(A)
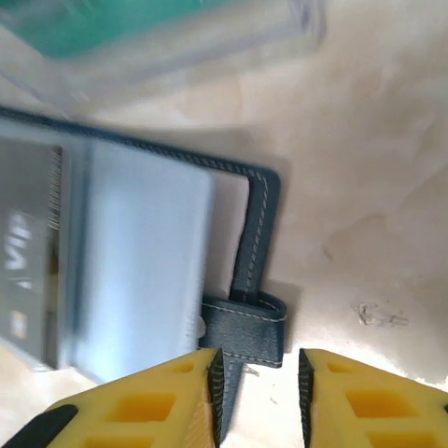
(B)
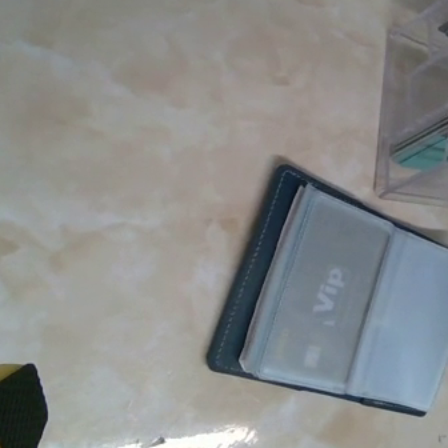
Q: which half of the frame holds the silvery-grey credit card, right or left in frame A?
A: left
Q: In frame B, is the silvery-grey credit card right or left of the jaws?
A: right
